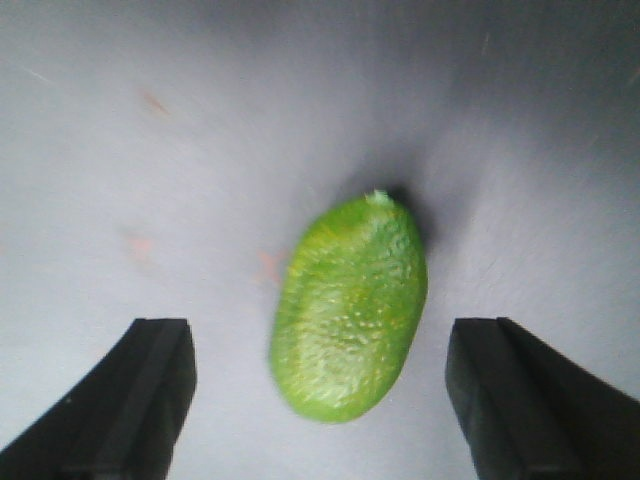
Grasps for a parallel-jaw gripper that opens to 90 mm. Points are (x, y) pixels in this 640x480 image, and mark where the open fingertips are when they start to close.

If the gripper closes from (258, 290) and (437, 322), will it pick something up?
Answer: Yes

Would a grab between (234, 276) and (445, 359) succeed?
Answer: Yes

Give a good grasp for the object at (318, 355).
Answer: [[258, 263], [439, 327]]

